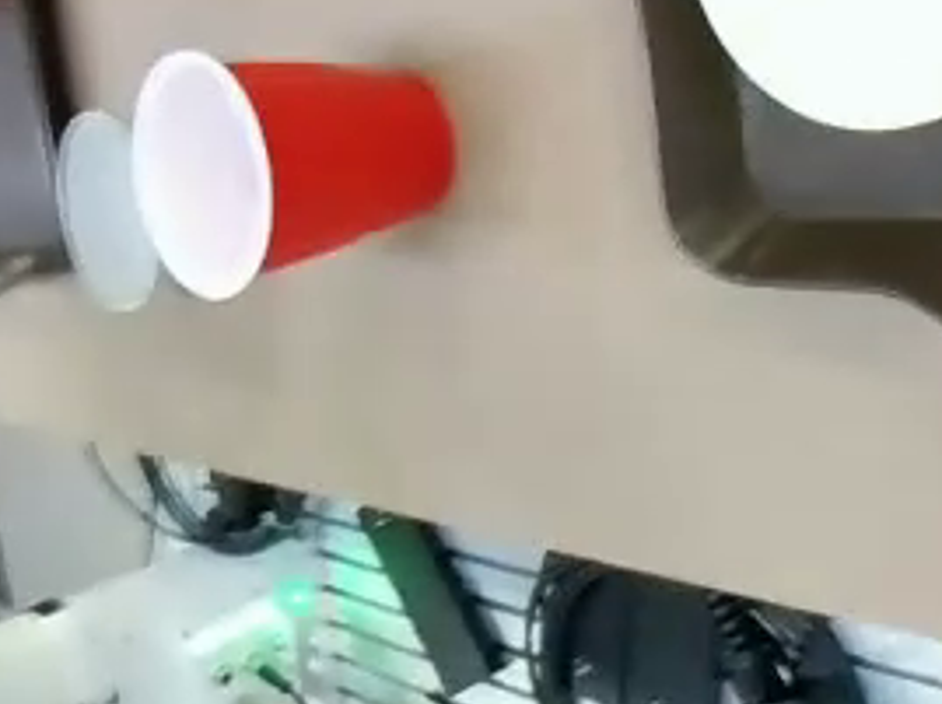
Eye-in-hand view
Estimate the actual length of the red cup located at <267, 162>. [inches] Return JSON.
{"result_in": 5}
